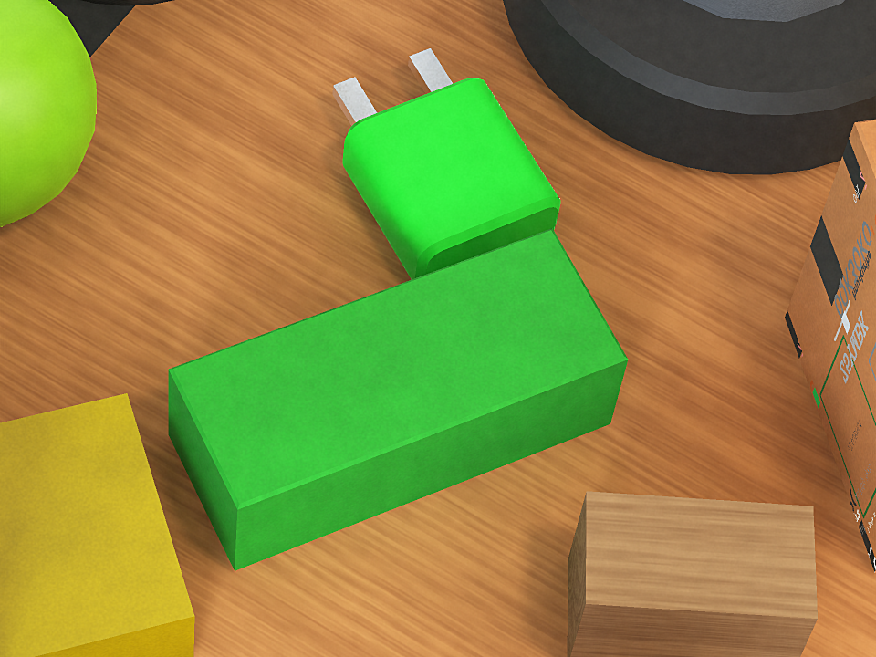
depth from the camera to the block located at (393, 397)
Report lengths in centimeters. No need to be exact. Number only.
67
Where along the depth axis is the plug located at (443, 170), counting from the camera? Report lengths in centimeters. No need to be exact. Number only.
72
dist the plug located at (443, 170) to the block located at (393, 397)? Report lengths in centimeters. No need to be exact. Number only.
7
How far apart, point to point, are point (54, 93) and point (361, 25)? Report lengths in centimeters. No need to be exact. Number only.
11
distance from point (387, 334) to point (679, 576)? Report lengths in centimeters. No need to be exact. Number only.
9
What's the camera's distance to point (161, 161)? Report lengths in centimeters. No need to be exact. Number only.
74
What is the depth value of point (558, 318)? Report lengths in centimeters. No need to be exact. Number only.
69
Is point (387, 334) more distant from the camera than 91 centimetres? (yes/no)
No
